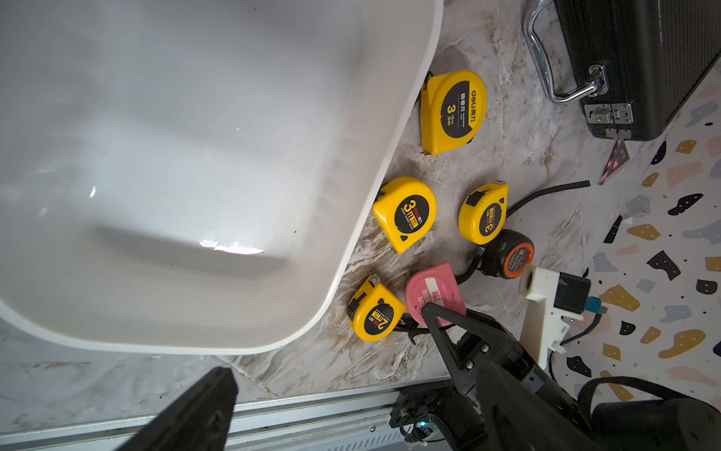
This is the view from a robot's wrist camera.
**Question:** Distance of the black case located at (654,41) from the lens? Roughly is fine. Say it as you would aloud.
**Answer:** Twenty-one centimetres.

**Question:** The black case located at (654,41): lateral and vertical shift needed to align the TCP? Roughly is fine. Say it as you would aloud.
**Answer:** Twenty-five centimetres to the right, then thirteen centimetres up.

